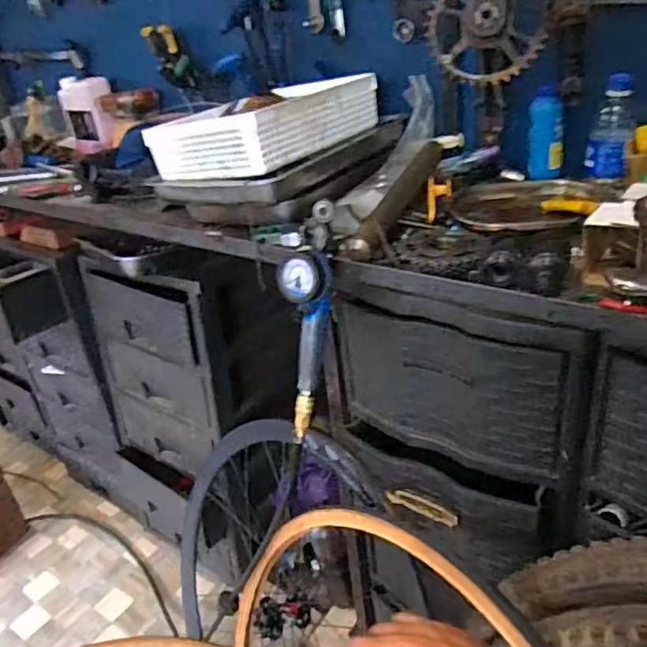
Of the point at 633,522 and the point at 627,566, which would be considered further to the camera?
the point at 633,522

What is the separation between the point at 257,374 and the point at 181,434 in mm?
223

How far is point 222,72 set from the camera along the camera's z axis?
1.201 m

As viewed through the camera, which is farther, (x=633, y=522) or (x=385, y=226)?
(x=385, y=226)

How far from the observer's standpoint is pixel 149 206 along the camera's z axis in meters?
1.085

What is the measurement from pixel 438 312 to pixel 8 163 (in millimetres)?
1205

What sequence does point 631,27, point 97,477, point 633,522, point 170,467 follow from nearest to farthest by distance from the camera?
point 633,522
point 631,27
point 170,467
point 97,477

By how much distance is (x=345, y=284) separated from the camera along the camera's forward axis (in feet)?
2.588

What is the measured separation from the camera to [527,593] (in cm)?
69.3

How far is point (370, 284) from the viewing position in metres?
0.757

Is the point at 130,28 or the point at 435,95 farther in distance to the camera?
the point at 130,28

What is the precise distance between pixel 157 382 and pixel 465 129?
2.506 ft

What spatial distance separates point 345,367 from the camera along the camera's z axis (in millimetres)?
892

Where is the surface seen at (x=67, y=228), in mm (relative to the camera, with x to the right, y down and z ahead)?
(-512, -190, 1215)

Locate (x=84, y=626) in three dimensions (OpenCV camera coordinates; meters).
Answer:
(-0.529, 0.671, 1.347)

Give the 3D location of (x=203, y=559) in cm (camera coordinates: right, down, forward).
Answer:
(-25.3, 49.4, 127.5)

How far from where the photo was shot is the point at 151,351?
1.206 metres

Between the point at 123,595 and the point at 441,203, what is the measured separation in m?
1.143

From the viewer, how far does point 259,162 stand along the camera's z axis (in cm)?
81.6

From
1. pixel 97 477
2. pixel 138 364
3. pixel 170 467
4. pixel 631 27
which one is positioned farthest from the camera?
pixel 97 477

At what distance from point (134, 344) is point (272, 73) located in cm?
59.4

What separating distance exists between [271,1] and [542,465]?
2.997ft

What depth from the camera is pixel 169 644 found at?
664mm
